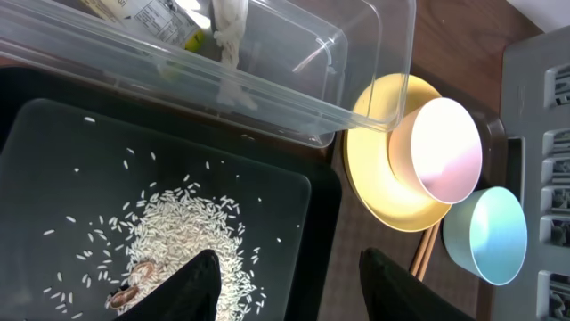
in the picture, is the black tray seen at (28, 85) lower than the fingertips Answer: No.
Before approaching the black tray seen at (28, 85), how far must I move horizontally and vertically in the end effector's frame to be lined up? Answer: Move the gripper 175 mm to the left and 33 mm up.
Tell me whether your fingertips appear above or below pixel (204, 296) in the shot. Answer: In the shot, the fingertips are above pixel (204, 296).
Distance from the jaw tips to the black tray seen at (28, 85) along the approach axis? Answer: About 125 mm along the axis.
